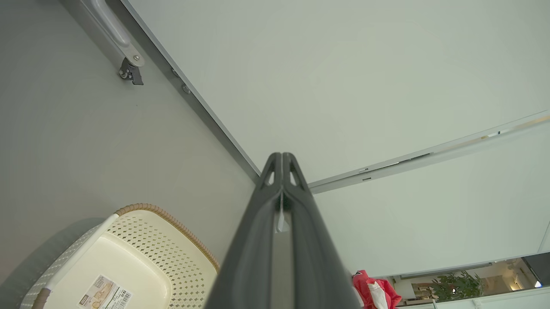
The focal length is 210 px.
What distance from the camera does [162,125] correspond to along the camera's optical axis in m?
0.645

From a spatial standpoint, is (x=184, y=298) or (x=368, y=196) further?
(x=368, y=196)

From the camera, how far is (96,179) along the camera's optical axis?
0.446m

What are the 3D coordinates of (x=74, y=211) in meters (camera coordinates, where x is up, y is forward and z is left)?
(-0.127, 0.393, 0.396)

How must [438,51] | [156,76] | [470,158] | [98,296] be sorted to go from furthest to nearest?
[470,158], [156,76], [438,51], [98,296]

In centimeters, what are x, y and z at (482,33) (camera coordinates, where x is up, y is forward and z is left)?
(29.8, 51.9, -54.0)

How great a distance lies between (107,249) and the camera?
0.405 meters

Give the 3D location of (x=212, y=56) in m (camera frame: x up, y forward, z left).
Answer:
(0.282, 0.643, 0.195)

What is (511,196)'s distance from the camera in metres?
0.855

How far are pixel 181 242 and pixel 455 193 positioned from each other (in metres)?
1.070

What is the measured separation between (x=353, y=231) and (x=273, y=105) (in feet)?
2.750

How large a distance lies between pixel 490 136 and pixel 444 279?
4.612 meters

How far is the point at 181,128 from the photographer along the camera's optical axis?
2.316 ft

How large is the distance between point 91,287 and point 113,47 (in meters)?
0.593

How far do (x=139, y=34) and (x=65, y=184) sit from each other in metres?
0.512

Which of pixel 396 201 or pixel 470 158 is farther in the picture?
pixel 396 201

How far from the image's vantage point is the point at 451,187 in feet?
2.838

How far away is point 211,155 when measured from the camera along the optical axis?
79.5 centimetres

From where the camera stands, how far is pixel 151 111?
623 millimetres

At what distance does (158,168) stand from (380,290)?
2.165 feet

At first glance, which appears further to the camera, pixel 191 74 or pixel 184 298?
pixel 191 74

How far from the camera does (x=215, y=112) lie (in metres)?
0.765

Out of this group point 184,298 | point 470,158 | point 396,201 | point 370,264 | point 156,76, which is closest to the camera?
point 184,298
